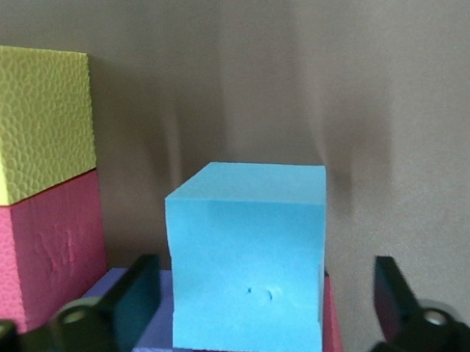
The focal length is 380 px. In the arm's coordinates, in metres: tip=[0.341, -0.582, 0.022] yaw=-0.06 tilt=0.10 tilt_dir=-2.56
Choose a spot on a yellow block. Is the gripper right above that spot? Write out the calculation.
Yellow block: pixel (35, 111)
Going straight down, the gripper lands at: (267, 278)
Offset right in the picture ≈ -0.095 m
Offset up in the picture ≈ 0.074 m
Picture right, in the arm's axes = (cos(yaw), sin(yaw)) = (cos(-0.06), sin(-0.06)) = (0.998, -0.060)
Picture up, in the arm's axes = (-sin(yaw), cos(yaw)) = (0.060, 0.998)
Move = offset right · picture right + offset up · picture up = -0.095 · (0.998, -0.060) + 0.074 · (0.060, 0.998) = (-0.090, 0.080) m
Target = tip + move = (0.341, -0.582) + (-0.090, 0.080) = (0.251, -0.502) m
Distance to move = √((-0.090)² + 0.080²) = 0.120 m
Lined up (within 0.02 m)? 0.120 ≥ 0.02, so no
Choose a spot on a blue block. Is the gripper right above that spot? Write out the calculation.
Blue block: pixel (247, 222)
Going straight down, the gripper lands at: (267, 278)
Offset right in the picture ≈ -0.001 m
Offset up in the picture ≈ 0.038 m
Picture right, in the arm's axes = (cos(yaw), sin(yaw)) = (cos(-0.06), sin(-0.06)) = (0.998, -0.060)
Picture up, in the arm's axes = (-sin(yaw), cos(yaw)) = (0.060, 0.998)
Move = offset right · picture right + offset up · picture up = -0.001 · (0.998, -0.060) + 0.038 · (0.060, 0.998) = (0.001, 0.038) m
Target = tip + move = (0.341, -0.582) + (0.001, 0.038) = (0.342, -0.544) m
Distance to move = √(0.001² + 0.038²) = 0.038 m
Lined up (within 0.02 m)? 0.038 ≥ 0.02, so no
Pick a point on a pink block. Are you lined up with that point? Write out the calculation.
Pink block: pixel (41, 246)
Going straight down, the gripper lands at: (267, 278)
Offset right in the picture ≈ -0.093 m
Offset up in the picture ≈ 0.018 m
Picture right, in the arm's axes = (cos(yaw), sin(yaw)) = (cos(-0.06), sin(-0.06)) = (0.998, -0.060)
Picture up, in the arm's axes = (-sin(yaw), cos(yaw)) = (0.060, 0.998)
Move = offset right · picture right + offset up · picture up = -0.093 · (0.998, -0.060) + 0.018 · (0.060, 0.998) = (-0.092, 0.024) m
Target = tip + move = (0.341, -0.582) + (-0.092, 0.024) = (0.249, -0.558) m
Distance to move = √((-0.092)² + 0.024²) = 0.095 m
Lined up (within 0.02 m)? 0.095 ≥ 0.02, so no
